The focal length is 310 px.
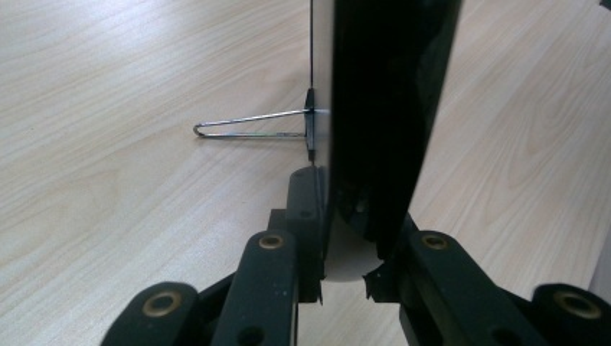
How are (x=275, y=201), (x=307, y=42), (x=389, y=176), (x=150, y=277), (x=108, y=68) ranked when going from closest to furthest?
(x=389, y=176)
(x=150, y=277)
(x=275, y=201)
(x=108, y=68)
(x=307, y=42)

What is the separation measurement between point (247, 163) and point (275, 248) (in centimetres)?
13.0

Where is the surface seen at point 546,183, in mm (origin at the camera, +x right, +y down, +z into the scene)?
(181, 8, 232)

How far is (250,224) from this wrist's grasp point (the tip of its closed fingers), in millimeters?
80

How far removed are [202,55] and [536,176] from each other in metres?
0.266

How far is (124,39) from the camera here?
0.223 m

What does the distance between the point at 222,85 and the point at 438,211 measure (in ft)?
0.559

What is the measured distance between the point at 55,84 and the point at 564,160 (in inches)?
14.60

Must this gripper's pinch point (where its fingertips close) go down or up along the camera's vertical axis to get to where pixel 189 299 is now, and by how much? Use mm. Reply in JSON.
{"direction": "down", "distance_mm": 16}

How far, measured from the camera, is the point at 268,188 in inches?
7.51

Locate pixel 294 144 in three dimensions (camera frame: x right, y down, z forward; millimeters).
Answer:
(-7, -19, 208)

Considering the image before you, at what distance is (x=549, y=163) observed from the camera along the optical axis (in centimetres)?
24.2

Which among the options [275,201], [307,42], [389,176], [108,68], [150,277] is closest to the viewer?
[389,176]

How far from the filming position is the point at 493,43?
303 mm

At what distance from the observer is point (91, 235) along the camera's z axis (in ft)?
0.526

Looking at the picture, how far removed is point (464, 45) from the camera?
0.965 ft

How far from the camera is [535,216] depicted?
21.6cm

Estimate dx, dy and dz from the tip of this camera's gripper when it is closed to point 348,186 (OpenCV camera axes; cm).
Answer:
(-0.2, -0.5, -5.8)

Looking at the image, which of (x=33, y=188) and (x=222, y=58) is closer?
(x=33, y=188)

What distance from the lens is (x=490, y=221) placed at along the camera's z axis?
208 mm

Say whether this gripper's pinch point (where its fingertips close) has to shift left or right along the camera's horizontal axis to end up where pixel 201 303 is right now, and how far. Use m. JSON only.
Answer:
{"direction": "left", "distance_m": 0.030}

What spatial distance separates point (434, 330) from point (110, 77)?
0.233 m

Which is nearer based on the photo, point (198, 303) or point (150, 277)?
point (198, 303)

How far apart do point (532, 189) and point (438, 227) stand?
8.9cm

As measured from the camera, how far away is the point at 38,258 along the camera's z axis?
15.1cm

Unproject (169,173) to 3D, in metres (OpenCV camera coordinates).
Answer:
(-0.080, 0.000, 0.183)

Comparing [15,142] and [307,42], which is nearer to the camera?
[15,142]
